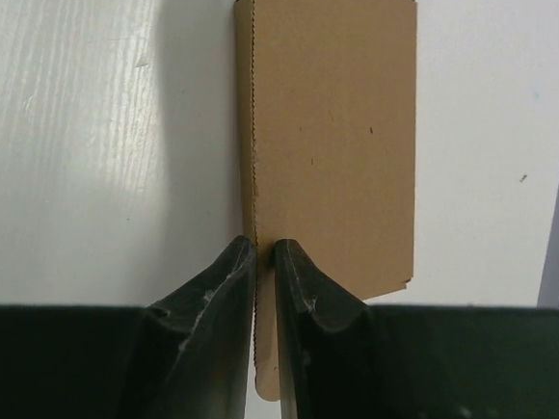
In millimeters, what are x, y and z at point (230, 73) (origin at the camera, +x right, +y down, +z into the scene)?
(-29, -81, 224)

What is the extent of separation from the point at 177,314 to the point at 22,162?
156 millimetres

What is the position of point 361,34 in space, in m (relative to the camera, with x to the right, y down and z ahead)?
(0.041, -0.086, 0.184)

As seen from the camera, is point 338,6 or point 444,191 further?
point 444,191

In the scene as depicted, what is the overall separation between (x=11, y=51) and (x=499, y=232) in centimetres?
41.3

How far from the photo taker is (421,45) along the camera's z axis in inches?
11.64

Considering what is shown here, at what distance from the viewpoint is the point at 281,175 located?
14.9cm

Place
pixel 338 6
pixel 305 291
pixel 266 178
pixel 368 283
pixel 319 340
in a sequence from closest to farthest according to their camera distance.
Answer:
pixel 319 340 < pixel 305 291 < pixel 266 178 < pixel 338 6 < pixel 368 283

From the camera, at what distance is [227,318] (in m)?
0.071

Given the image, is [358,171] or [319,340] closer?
[319,340]

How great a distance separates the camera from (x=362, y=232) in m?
0.199

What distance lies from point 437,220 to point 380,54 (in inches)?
7.21

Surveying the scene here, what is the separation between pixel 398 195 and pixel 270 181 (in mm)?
104

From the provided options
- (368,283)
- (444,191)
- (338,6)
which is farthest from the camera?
(444,191)

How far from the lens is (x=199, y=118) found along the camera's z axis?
0.219 meters

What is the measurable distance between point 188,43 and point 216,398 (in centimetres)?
19.7

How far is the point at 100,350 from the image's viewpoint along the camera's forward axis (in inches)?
1.19

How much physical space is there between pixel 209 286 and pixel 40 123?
148 mm

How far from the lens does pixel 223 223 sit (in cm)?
23.5

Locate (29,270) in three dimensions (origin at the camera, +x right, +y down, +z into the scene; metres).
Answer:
(-0.127, 0.031, 0.187)

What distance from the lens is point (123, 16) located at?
7.53 inches

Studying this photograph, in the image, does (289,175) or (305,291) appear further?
(289,175)

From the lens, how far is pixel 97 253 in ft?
0.663
